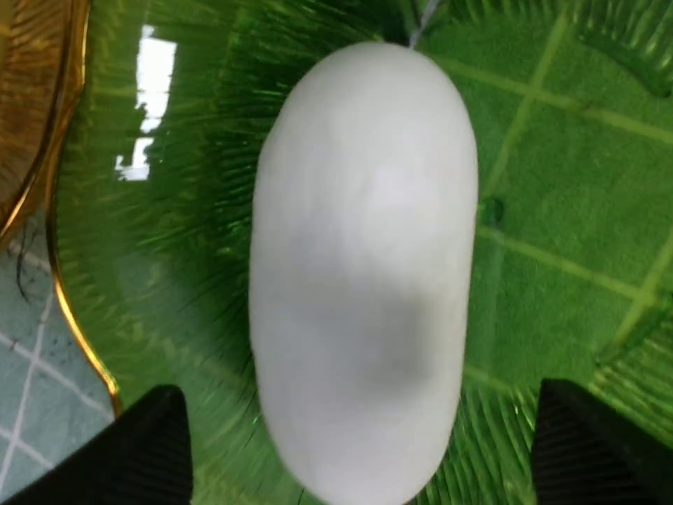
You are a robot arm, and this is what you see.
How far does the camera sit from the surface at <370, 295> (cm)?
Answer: Estimated at 14.3 cm.
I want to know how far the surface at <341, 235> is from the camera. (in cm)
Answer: Somewhere near 14.3 cm.
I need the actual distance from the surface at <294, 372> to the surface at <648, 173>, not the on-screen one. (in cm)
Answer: I get 10.4 cm.
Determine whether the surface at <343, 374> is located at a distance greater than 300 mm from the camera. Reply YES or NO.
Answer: NO
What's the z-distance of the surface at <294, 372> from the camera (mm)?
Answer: It's 156 mm away.
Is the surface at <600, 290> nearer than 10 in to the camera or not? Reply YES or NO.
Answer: YES
